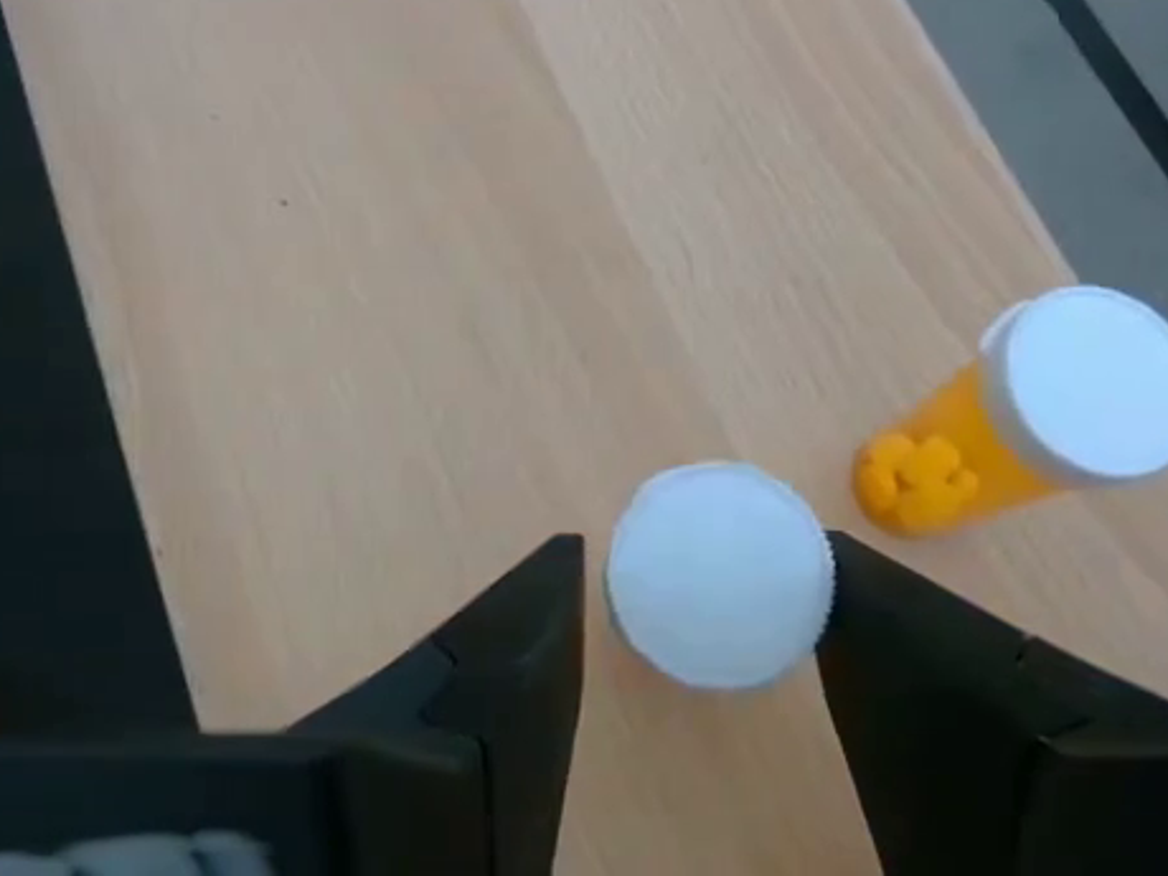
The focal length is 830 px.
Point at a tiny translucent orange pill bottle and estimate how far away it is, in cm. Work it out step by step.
Location: (1065, 415)
Edges: (996, 321), (1043, 495)
Apparent span = sqrt((1043 - 996)**2 + (495 - 321)**2) = 180 px
Real span ~ 2.4 cm
Distance = focal length * real span / apparent span = 830 * 2.4 / 180 = 11.1 cm
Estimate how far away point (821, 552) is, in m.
0.09
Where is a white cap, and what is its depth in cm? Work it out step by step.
Location: (722, 549)
Edges: (608, 575), (834, 575)
Apparent span = 834 - 608 = 226 px
Real span ~ 2.6 cm
Distance = focal length * real span / apparent span = 830 * 2.6 / 226 = 9.5 cm
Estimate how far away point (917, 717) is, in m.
0.07
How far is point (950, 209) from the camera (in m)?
0.18
